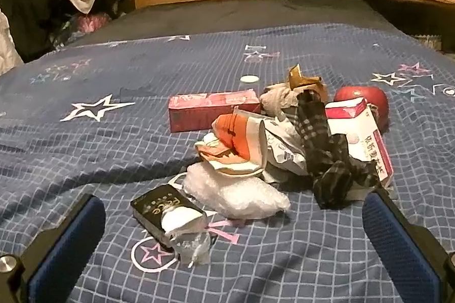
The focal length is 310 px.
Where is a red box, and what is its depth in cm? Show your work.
Pixel: (188, 111)
Opposite edges: (168, 114), (260, 106)
Apparent size = sqrt((260 - 168)**2 + (114 - 106)**2) = 92 px
Real size ~ 13.2 cm
Distance from the camera = focal length * real size / apparent size = 310 * 13.2 / 92 = 44.5 cm
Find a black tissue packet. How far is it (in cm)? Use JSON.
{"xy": [149, 207], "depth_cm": 26.8}
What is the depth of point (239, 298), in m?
0.20
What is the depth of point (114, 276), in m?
0.22
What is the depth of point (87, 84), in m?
0.71
